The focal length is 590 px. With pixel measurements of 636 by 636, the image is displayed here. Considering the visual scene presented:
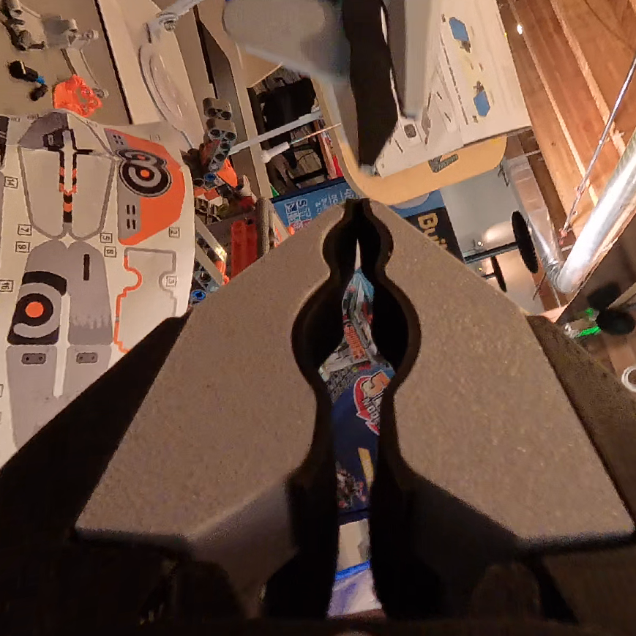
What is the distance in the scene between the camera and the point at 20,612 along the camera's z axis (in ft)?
0.204

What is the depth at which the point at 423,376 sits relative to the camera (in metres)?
0.084

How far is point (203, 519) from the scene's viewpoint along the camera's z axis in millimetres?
68

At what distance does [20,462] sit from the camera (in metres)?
0.076

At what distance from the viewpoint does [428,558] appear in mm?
77

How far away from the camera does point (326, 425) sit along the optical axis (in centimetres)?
7.9

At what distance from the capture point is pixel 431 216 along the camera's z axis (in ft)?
1.885

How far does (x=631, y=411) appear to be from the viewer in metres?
0.077

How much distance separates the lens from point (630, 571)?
6.2 centimetres
